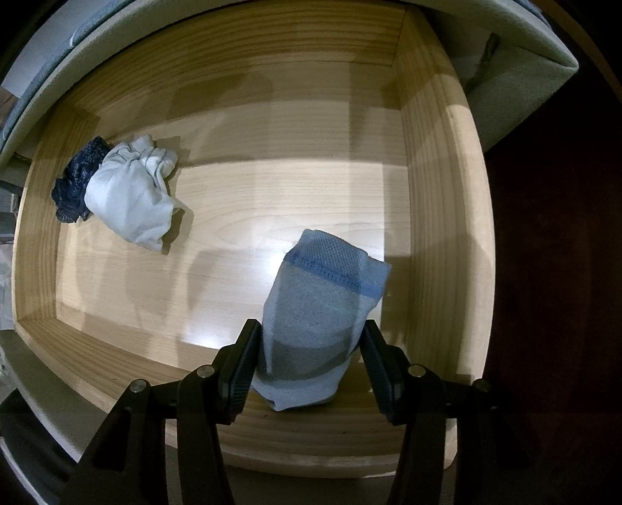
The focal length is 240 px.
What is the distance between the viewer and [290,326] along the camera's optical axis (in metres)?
0.097

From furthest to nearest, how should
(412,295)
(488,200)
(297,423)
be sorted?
(412,295)
(297,423)
(488,200)

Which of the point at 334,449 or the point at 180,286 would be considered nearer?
the point at 334,449

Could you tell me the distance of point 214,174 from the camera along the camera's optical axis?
0.163 meters

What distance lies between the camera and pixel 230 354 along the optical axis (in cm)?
8.3

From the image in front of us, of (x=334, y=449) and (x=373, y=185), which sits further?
(x=373, y=185)

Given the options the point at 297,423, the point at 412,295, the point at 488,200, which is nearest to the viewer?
the point at 488,200

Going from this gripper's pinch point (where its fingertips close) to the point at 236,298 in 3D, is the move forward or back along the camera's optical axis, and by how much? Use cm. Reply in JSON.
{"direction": "forward", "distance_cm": 2.7}

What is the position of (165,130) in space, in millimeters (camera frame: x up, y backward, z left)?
(124, -169, 136)

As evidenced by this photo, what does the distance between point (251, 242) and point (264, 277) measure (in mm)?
26

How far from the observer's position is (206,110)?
16.7cm

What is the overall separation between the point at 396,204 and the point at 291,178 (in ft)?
0.245

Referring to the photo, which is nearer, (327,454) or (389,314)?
(327,454)

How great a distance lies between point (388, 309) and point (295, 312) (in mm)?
79

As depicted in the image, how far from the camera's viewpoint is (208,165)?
16.4 centimetres

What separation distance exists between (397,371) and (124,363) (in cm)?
20.0

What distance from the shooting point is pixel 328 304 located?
97 millimetres

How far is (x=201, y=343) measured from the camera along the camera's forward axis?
0.156 m

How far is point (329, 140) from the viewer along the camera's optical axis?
0.159m

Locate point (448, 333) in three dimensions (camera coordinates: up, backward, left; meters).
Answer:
(-0.032, -0.093, -0.063)

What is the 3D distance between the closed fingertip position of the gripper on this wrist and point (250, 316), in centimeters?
4.9

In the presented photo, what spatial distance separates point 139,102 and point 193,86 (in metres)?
0.079

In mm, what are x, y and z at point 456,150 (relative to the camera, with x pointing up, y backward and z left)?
(50, -84, -66)

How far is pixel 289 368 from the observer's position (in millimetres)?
99

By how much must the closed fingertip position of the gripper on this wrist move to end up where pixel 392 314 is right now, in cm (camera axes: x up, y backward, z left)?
(0.2, -2.1, -5.3)

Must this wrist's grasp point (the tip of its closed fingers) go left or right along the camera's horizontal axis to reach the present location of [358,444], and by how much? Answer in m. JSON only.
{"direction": "right", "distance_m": 0.022}

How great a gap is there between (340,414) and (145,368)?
14.8 cm
